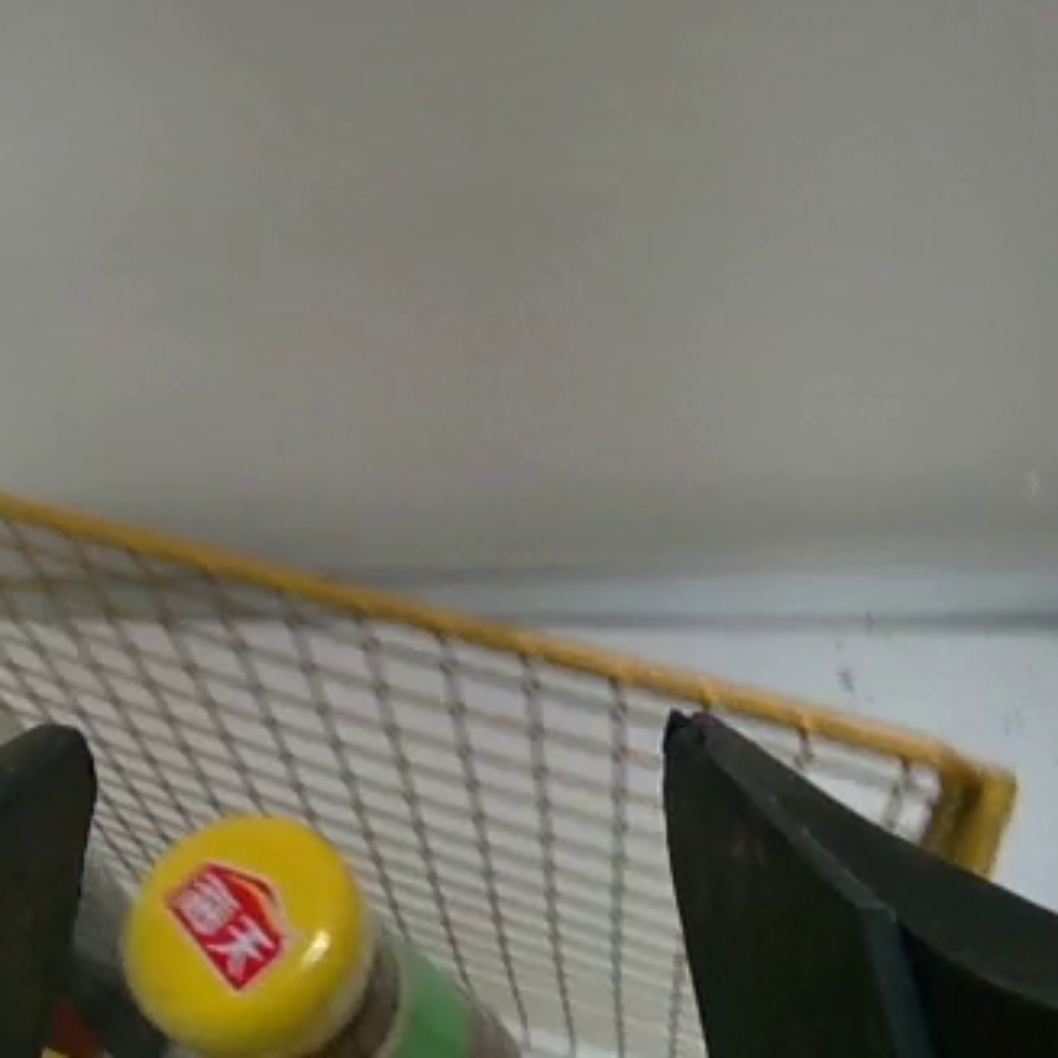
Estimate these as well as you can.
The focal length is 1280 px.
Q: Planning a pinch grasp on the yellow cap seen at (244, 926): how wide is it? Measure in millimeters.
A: about 34 millimeters
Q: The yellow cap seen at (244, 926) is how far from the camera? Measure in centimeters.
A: about 17.9 centimeters
